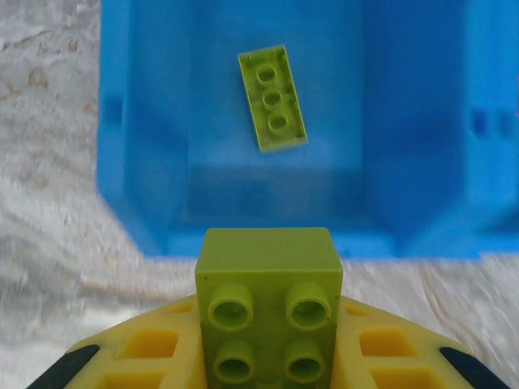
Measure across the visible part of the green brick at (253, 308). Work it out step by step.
Real size ≈ 3.1 cm
Opposite edges: (199, 308), (337, 308)
Size in pixels = 337 - 199 = 138 px
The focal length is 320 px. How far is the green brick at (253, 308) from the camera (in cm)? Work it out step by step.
Distance from the camera = focal length × real size / size in pixels = 320 × 3.1 / 138 = 7.2 cm
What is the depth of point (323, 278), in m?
0.07
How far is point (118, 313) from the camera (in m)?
0.23
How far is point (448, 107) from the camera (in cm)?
13.2
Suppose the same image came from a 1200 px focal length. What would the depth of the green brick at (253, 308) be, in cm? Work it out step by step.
Distance from the camera = focal length × real size / size in pixels = 1200 × 3.1 / 138 = 27.0 cm
